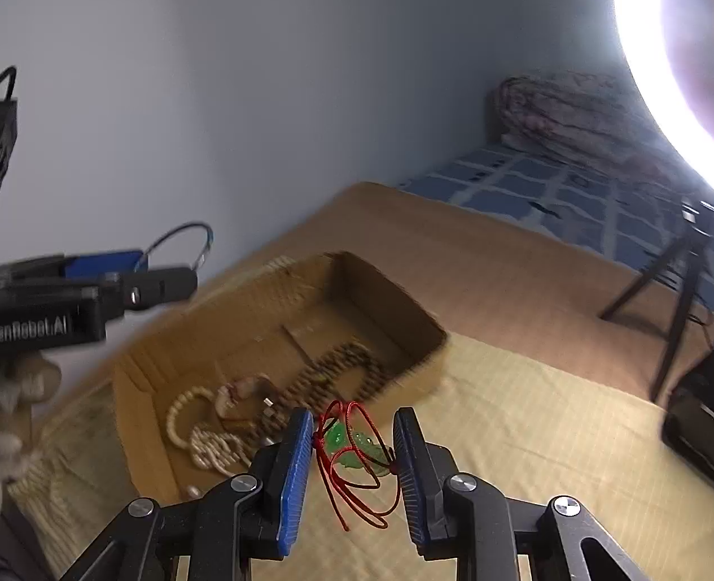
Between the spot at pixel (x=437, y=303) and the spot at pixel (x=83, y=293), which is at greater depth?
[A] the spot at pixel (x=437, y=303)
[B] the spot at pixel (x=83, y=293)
[A] the spot at pixel (x=437, y=303)

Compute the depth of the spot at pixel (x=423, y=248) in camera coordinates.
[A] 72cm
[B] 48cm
[B] 48cm

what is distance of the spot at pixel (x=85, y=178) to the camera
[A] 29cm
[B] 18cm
[A] 29cm

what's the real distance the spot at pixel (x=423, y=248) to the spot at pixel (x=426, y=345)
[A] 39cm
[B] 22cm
[B] 22cm

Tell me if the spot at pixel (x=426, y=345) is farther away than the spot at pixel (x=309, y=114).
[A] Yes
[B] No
[B] No

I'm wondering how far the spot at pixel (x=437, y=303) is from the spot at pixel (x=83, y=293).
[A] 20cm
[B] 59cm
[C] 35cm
[C] 35cm

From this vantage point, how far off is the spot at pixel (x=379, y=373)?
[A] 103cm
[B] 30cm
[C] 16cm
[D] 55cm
[B] 30cm

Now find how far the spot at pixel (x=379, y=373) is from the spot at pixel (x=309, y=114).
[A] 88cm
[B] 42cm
[B] 42cm

